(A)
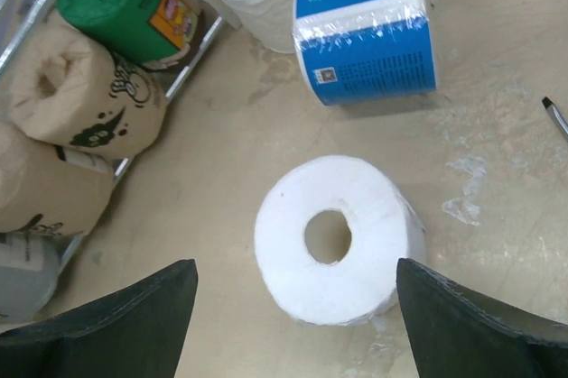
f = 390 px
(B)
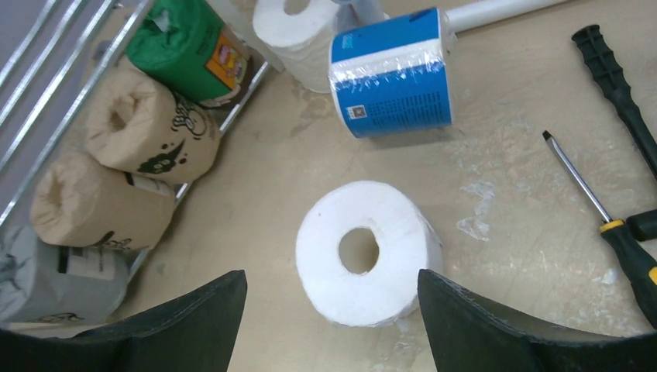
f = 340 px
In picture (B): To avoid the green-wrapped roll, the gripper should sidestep right.
